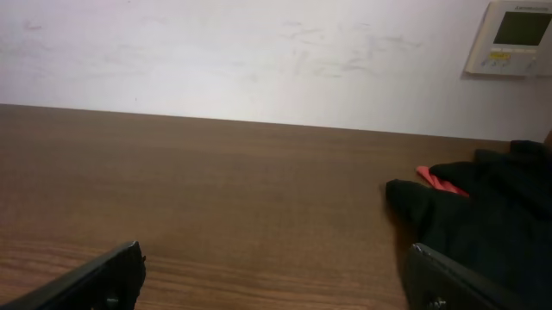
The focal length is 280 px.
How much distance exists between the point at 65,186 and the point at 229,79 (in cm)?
35.3

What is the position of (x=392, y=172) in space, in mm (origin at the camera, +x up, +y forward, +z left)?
(-32, 477, -202)

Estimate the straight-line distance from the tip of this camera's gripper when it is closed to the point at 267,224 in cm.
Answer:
26.3

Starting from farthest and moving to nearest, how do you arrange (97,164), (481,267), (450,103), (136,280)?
1. (450,103)
2. (97,164)
3. (481,267)
4. (136,280)

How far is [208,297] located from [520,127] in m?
0.724

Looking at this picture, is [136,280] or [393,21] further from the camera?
[393,21]

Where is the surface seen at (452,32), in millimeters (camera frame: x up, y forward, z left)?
(234, 532, -344)

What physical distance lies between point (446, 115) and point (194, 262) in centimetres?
59.2

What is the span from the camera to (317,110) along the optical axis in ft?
2.032

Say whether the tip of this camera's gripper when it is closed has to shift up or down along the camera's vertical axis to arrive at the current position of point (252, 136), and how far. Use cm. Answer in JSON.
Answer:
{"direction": "up", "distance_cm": 7.0}

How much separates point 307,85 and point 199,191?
1.081 feet

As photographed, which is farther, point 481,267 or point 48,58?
point 48,58

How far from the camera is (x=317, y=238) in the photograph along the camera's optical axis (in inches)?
13.13

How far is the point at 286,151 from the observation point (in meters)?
0.523

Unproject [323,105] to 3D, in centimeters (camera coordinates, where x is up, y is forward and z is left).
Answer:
(10.6, 61.3, -11.0)

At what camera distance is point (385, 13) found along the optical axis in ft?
1.721

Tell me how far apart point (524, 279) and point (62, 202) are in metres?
0.528

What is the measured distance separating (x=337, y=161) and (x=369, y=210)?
0.132m

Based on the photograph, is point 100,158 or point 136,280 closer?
point 136,280

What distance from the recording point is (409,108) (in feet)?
1.984

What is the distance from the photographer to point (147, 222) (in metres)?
0.344

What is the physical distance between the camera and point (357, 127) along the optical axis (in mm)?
632

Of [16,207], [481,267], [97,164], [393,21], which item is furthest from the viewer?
[393,21]

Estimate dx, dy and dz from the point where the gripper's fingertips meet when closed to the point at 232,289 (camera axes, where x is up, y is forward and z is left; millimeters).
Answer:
(-97, 175, 40)

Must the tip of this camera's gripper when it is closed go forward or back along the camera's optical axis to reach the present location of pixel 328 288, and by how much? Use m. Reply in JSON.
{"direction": "forward", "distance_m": 0.182}

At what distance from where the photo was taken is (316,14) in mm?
532

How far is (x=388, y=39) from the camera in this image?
54.5 centimetres
